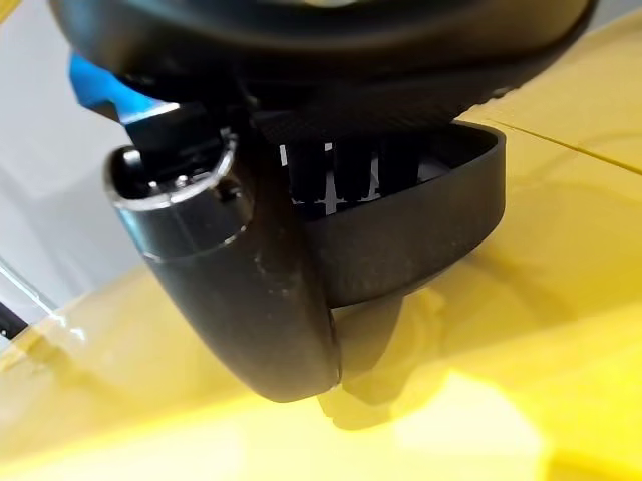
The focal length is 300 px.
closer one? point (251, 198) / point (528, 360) Point (251, 198).
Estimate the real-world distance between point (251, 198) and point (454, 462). ~8.2 centimetres.
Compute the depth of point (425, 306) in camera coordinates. ~12.5 centimetres.
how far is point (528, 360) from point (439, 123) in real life ~7.2 centimetres.
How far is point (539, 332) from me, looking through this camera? ~9.3 centimetres.
